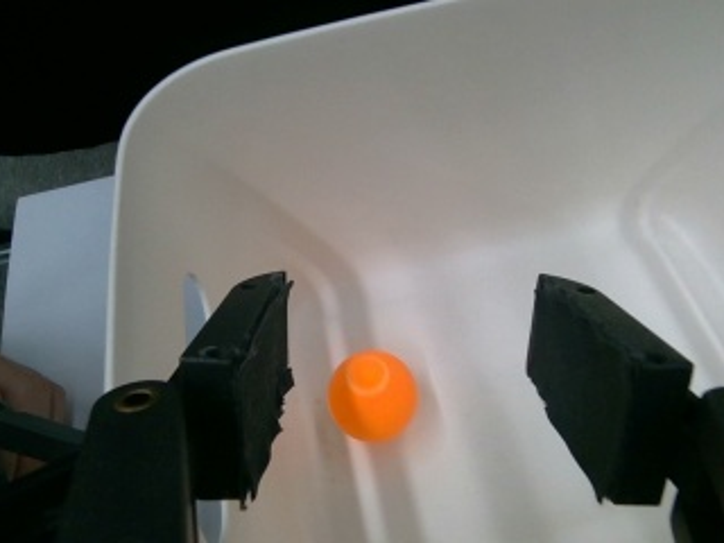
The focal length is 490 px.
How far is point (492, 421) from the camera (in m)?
0.236
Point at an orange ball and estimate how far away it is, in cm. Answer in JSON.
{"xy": [369, 397], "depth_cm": 21.6}
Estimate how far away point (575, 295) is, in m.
0.089
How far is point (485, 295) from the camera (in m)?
0.266
